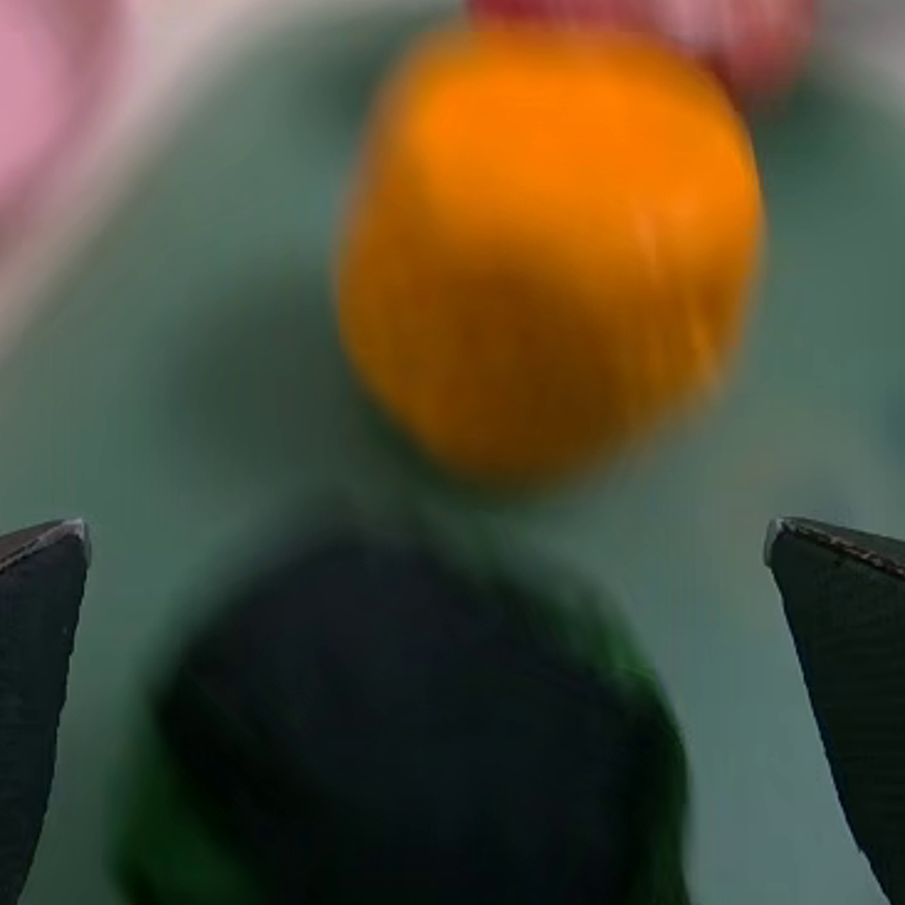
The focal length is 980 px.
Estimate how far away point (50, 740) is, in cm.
8.8
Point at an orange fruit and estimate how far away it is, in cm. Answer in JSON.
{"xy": [550, 255], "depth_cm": 13.5}
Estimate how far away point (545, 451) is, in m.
0.154
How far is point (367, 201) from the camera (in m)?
0.153
